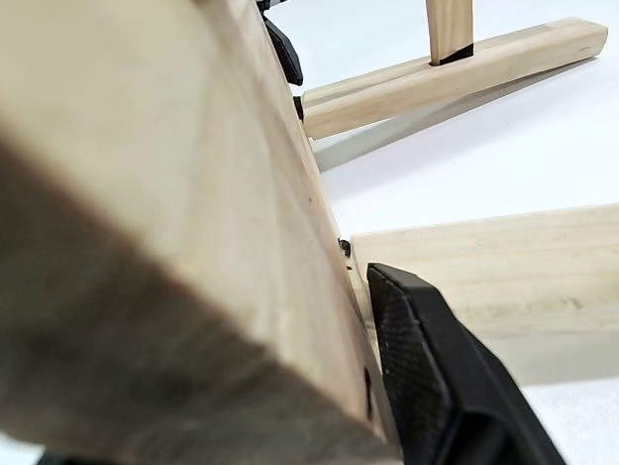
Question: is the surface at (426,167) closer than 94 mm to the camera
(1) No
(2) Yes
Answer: (1)

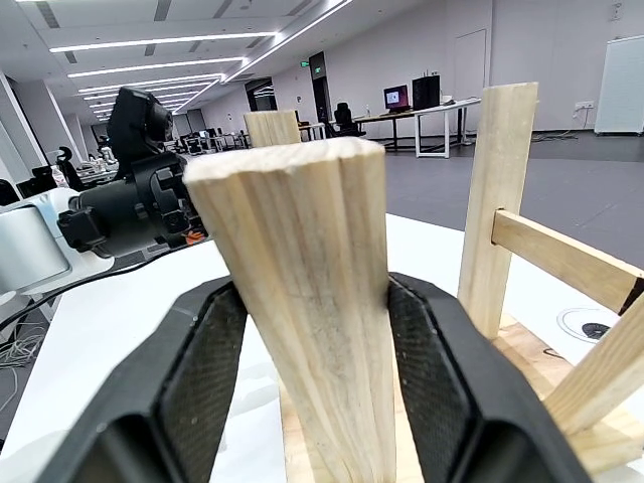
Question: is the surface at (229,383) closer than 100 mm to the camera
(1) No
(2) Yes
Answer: (2)

